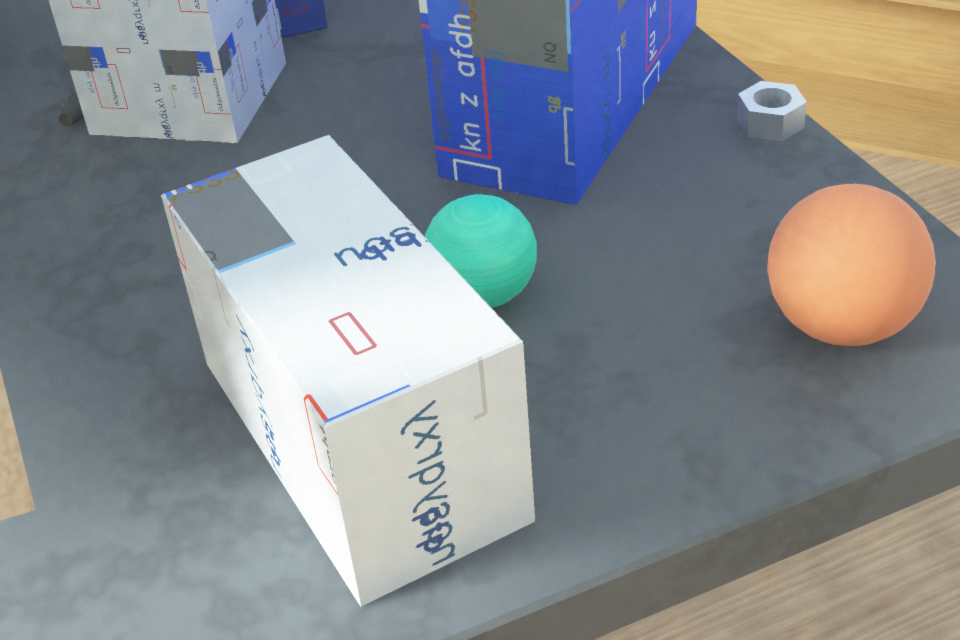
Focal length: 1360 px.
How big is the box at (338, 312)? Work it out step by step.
Physical span ≈ 15.1 cm
Endpoints: (245, 165), (486, 544)
Span in pixels = sqrt((486 - 245)^2 + (544 - 165)^2) = 449 px
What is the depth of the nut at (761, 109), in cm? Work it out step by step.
Physical span ≈ 2.9 cm
Endpoints: (738, 107), (804, 115)
Span in pixels = sqrt((804 - 738)^2 + (115 - 107)^2) = 66 px
Depth = focal length * physical span / span in pixels = 1360 * 2.9 / 66 = 59.8 cm
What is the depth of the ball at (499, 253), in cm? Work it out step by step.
Physical span ≈ 4.0 cm
Endpoints: (451, 202), (527, 282)
Span in pixels = sqrt((527 - 451)^2 + (282 - 202)^2) = 110 px
Depth = focal length * physical span / span in pixels = 1360 * 4.0 / 110 = 49.5 cm
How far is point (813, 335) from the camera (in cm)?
47.4
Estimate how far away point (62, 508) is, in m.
0.45
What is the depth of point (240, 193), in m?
0.45
